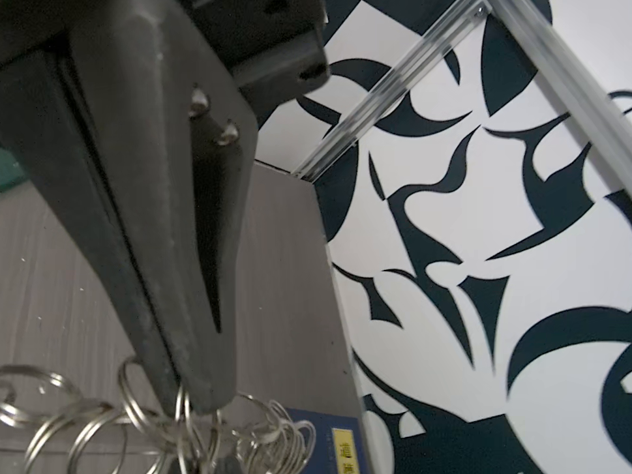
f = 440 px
- the point at x=42, y=88 camera range (mm): 76
- the point at x=405, y=417 camera range (mm): 671
- the point at x=240, y=160 camera range (mm): 121
- the point at x=383, y=281 camera range (mm): 751
- the point at x=575, y=378 camera range (mm): 543
- the point at x=178, y=301 camera range (mm): 86
- the point at x=229, y=116 camera distance (mm): 111
